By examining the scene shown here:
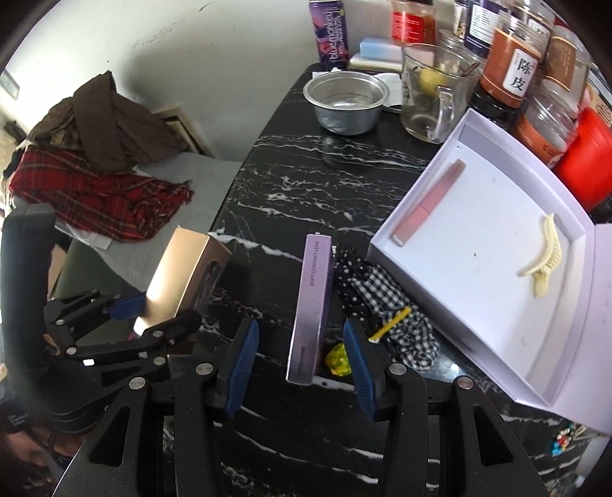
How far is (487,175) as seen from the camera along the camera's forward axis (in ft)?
0.659

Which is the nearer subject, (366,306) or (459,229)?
(366,306)

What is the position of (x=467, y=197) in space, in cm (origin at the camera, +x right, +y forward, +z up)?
(17.6, 19.8, 6.7)

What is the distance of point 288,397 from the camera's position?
0.178 metres

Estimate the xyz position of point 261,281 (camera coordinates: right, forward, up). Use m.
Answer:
(-0.037, 0.215, -0.019)

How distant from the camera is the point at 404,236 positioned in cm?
19.2

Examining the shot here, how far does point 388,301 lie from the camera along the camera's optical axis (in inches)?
6.11

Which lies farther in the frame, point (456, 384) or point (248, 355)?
point (248, 355)

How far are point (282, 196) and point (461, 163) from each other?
206mm

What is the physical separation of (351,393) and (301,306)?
0.101 meters

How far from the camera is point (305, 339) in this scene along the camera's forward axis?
0.127 m

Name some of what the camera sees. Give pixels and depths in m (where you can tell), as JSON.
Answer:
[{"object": "yellow lollipop", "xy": [338, 359], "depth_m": 0.160}, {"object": "white tray", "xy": [493, 355], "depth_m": 0.111}, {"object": "red tub", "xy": [585, 164]}, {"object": "metal bowl", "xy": [346, 101], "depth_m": 0.262}, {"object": "pink tube", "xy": [428, 208], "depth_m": 0.194}, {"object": "cream hair clip", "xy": [551, 256]}]

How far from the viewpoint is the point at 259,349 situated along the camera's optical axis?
196 millimetres

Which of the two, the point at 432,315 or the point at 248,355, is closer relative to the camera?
the point at 248,355

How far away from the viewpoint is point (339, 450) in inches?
6.05

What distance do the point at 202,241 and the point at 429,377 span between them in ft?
0.713

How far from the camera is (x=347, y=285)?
174 millimetres

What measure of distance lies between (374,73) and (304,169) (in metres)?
0.237
